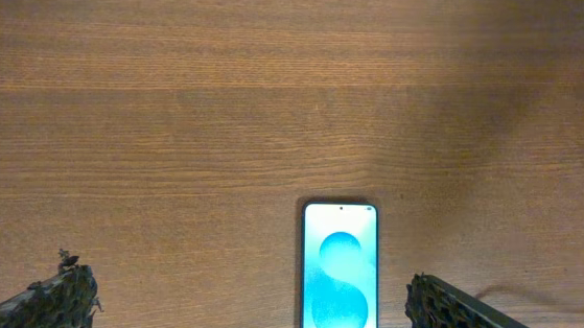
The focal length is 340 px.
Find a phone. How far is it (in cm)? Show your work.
Pixel: (340, 224)
Edge pixels: (302, 279), (377, 279)
Size in pixels = 377 - 302 = 75 px
Physical size ≈ 7.5 cm
Depth = focal length * physical size / size in pixels = 340 * 7.5 / 75 = 34.0 cm
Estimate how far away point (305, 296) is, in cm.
32.0
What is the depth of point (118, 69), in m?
0.329
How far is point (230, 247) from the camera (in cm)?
32.4
